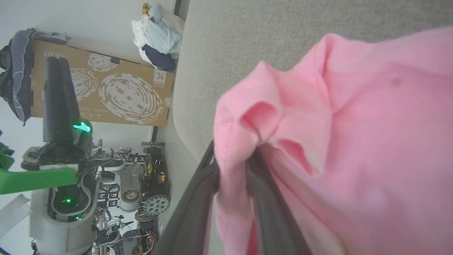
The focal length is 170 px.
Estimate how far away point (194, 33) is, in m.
0.333
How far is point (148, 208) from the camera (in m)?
1.322
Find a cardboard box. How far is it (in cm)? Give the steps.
Pixel: (123, 89)
Edge pixels: (99, 121), (104, 55)
Span in pixels = sqrt((104 - 99)^2 + (121 - 55)^2) = 66 px
Physical span ≈ 48.3 cm
Depth = focal length * physical span / span in pixels = 170 * 48.3 / 66 = 124.4 cm
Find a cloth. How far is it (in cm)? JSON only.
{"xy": [162, 60], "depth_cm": 132.1}
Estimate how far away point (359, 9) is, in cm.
9.9
